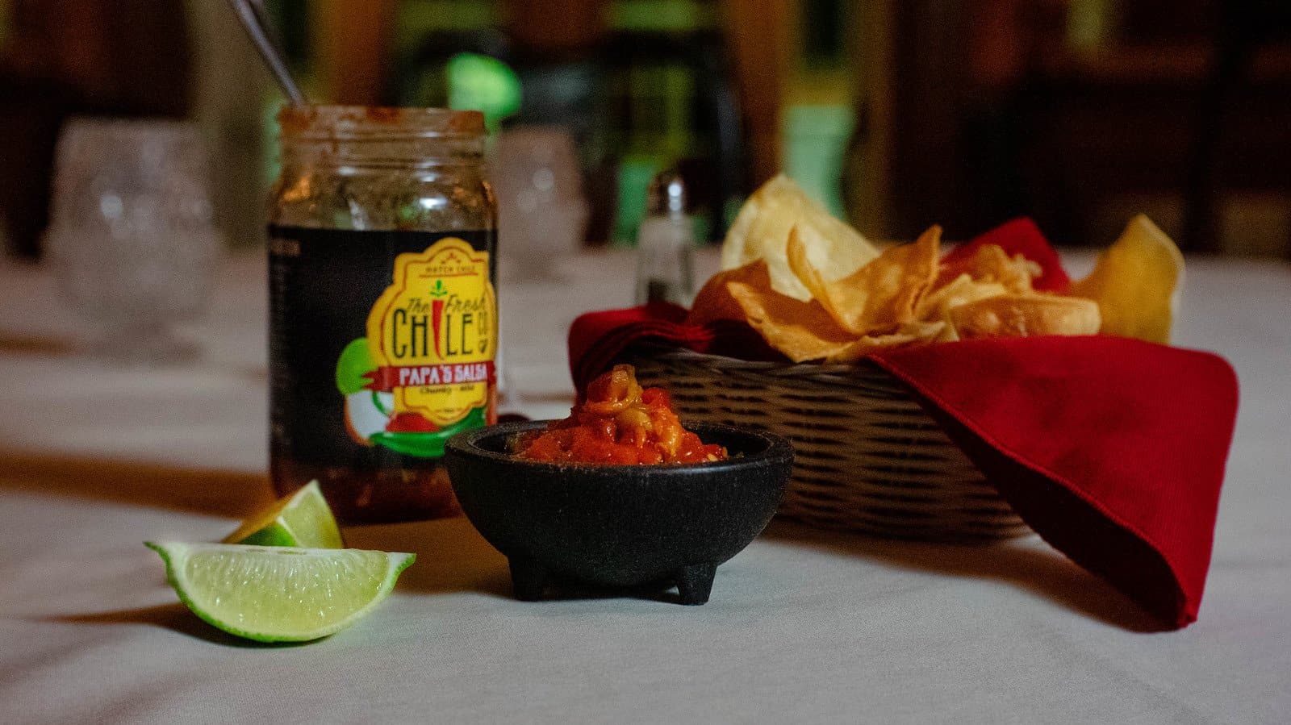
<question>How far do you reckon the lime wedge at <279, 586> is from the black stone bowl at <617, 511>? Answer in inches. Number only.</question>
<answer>3.8</answer>
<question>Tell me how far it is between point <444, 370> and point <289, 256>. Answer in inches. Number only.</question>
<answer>2.6</answer>
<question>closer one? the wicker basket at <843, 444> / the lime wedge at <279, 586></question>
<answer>lime wedge</answer>
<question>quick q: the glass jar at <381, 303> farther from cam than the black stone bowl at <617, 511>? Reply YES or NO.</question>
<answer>YES</answer>
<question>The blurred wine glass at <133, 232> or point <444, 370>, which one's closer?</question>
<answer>point <444, 370></answer>
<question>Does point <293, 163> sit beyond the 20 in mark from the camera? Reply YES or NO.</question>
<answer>YES</answer>
